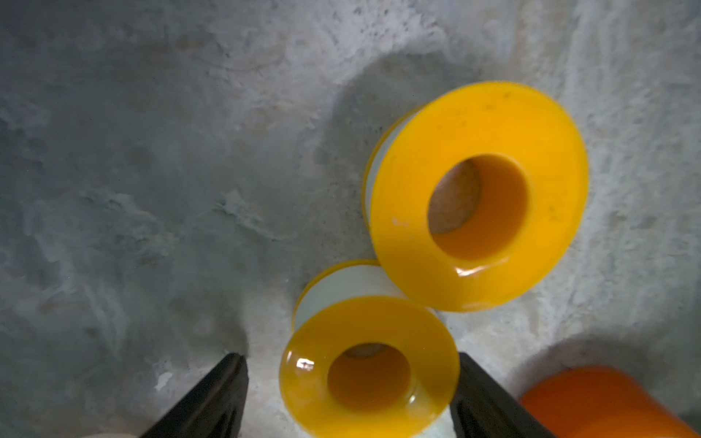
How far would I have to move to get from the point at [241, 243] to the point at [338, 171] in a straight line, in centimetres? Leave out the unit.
4.6

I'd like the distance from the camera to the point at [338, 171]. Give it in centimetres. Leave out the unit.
8.8

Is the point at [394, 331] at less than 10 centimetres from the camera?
yes

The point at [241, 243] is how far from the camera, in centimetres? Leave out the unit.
9.5

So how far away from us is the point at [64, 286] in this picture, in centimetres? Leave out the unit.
10.0

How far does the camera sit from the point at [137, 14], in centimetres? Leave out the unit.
7.6

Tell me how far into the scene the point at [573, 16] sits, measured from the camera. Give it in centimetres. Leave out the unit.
7.6

